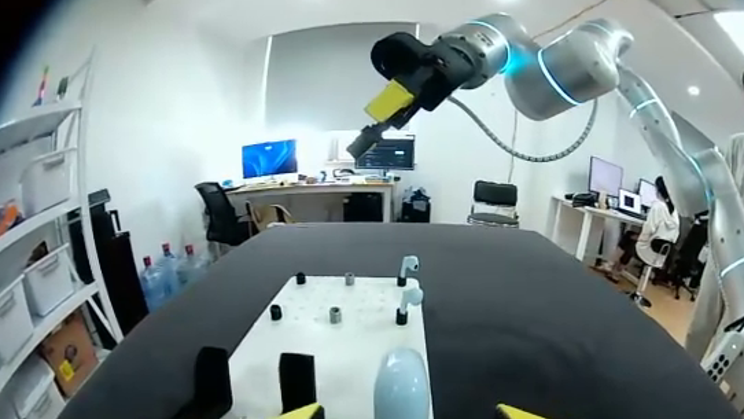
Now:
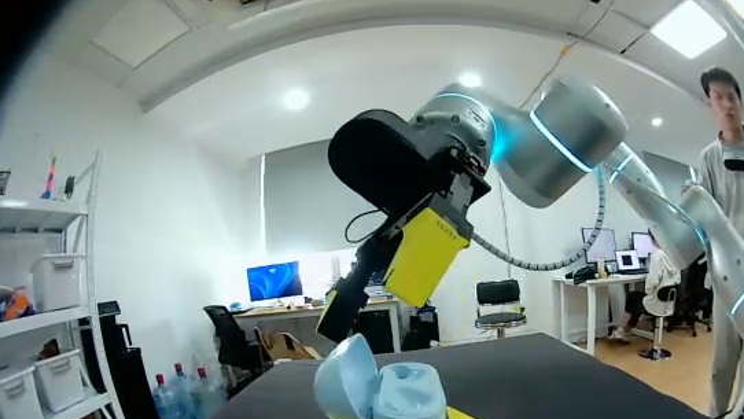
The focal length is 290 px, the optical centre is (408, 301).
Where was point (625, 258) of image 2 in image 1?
[627, 199]
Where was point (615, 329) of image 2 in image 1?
[604, 261]
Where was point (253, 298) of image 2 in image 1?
[246, 176]
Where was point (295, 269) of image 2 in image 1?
[292, 147]
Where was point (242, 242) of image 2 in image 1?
[240, 119]
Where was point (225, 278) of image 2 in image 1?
[219, 157]
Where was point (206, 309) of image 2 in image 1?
[198, 187]
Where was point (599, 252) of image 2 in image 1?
[603, 183]
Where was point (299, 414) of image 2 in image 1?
[292, 264]
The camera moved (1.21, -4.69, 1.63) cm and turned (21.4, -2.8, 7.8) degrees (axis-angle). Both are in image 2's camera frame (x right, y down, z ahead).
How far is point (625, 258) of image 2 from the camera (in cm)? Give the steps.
In image 1: (627, 199)
Lens distortion: too large to triangulate
Estimated depth ≈ 233.6 cm
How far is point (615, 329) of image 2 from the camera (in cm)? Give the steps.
In image 1: (604, 261)
Lens distortion: too large to triangulate
Estimated depth ≈ 255.2 cm
